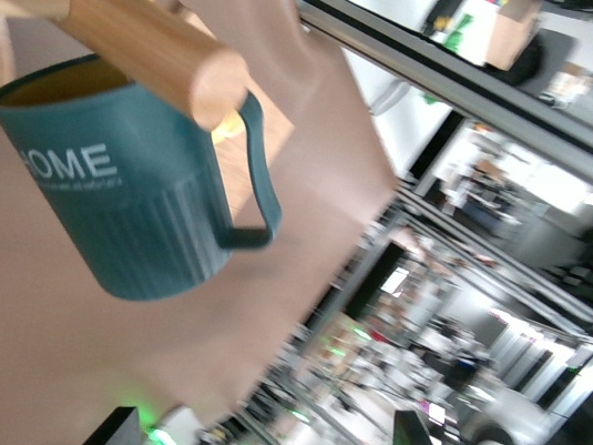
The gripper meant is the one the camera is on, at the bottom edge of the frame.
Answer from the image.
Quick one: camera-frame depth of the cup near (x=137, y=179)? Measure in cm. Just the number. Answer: 17
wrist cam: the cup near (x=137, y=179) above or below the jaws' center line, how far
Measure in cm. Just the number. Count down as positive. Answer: -10
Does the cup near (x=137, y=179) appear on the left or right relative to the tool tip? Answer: left
